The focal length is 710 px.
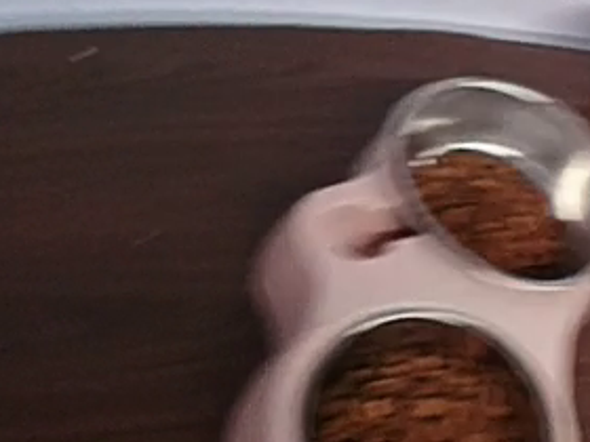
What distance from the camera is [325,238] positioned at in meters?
0.338

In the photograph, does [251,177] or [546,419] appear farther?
[251,177]

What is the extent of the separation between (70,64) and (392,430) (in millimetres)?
316

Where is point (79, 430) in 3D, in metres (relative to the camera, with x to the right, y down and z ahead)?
(-0.100, 0.095, 0.306)

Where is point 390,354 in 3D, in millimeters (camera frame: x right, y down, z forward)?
(44, 61, 318)

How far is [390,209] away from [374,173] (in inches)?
0.89

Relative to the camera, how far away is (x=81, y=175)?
39.7 cm

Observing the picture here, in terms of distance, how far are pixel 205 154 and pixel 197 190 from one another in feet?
0.097

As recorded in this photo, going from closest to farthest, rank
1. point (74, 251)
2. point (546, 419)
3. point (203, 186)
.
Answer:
point (546, 419)
point (74, 251)
point (203, 186)

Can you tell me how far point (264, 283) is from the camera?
1.144ft

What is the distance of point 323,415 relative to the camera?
29.8 centimetres

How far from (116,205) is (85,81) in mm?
107

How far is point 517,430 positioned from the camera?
0.985 feet

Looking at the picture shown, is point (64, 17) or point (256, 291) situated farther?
point (64, 17)

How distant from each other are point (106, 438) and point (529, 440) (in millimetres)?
193

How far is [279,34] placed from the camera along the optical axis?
0.510m

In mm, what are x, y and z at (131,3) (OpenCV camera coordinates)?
(-119, -162, 500)

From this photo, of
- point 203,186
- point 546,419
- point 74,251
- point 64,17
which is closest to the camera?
point 546,419

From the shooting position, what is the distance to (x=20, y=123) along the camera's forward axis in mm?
414

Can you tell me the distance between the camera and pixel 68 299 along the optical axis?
347 mm

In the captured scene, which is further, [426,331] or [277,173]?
[277,173]

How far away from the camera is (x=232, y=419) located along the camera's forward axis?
324mm

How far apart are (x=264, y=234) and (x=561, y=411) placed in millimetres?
185
